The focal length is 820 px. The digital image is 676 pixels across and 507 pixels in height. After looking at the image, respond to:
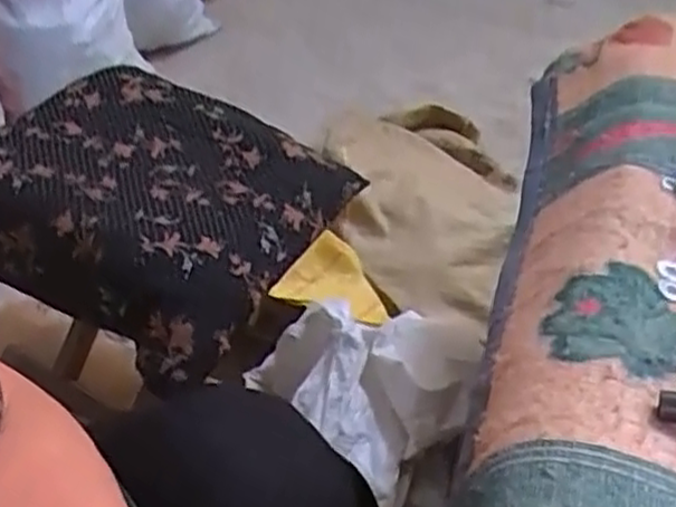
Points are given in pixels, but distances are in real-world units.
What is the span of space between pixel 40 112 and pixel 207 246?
0.278 m

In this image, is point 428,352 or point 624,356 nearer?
point 624,356

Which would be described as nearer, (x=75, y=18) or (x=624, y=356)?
(x=624, y=356)

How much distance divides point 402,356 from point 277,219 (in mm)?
185

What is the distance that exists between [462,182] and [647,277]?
28.46 inches

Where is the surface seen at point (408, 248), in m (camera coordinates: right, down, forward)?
(0.096, -0.007, 1.124)

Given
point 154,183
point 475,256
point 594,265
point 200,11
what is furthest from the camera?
point 200,11

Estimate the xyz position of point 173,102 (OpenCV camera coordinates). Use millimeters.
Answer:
(-178, -164, 883)

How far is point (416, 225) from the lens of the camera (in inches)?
44.51

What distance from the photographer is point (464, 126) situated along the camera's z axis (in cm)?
133.4

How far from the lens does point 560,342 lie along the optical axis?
1.561 ft

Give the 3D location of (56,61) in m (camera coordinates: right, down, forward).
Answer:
(-0.426, -0.290, 1.223)

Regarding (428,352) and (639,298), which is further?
(428,352)

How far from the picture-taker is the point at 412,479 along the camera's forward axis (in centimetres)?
77.8

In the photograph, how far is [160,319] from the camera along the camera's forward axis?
0.688m

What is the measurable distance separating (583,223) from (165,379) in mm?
355

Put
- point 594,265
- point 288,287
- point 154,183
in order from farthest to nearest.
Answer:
1. point 288,287
2. point 154,183
3. point 594,265

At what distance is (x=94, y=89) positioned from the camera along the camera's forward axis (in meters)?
0.890

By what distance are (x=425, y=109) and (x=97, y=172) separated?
0.766m

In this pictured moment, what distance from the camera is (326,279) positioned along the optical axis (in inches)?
42.10

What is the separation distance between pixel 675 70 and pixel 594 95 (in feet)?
0.224

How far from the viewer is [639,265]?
0.521m

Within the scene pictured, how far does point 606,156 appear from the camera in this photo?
0.619m
